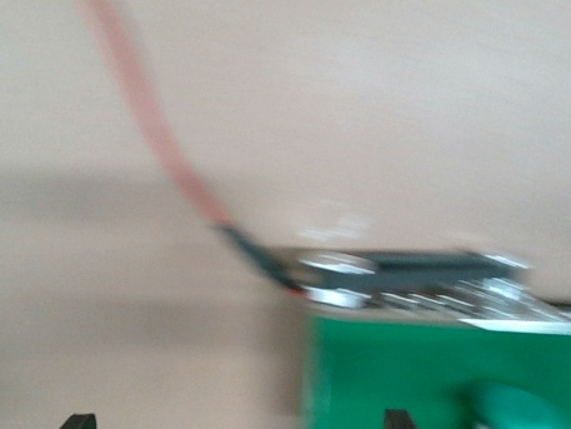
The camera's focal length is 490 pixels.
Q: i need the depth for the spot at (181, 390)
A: Close to 31.7 cm.
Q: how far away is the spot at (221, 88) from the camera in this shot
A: Roughly 28.3 cm from the viewpoint.
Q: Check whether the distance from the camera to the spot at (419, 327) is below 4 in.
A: No
